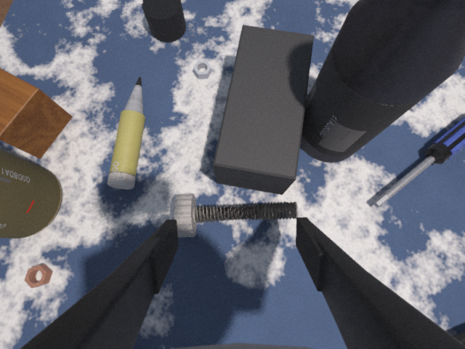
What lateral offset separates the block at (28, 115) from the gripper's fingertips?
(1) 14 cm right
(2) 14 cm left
2
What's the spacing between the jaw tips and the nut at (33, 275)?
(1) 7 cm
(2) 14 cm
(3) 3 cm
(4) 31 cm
2
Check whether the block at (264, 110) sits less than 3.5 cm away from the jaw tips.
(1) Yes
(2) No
2
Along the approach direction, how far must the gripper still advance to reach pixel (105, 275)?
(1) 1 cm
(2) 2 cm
2
